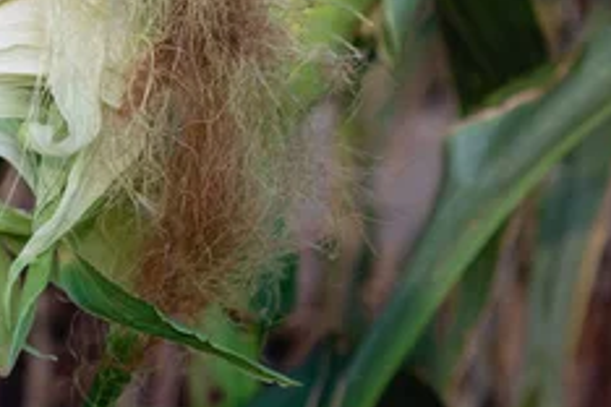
In this picture, how far from the camera is the green husk leaf seen at (142, 314) in inches?
About 21.6 in
Using depth, how far is the green husk leaf seen at (142, 314) from the spot at pixel (1, 225) in inches?
About 1.6 in
The spot at pixel (280, 134) closer than the spot at pixel (575, 82)?
Yes
Range to the spot at pixel (199, 272) in inches?
About 23.3 in
Depth to the spot at pixel (1, 225), please. Measure in inches.
About 22.2 in
The spot at pixel (575, 82) from the spot at pixel (280, 134), distance in inches?
About 7.7 in
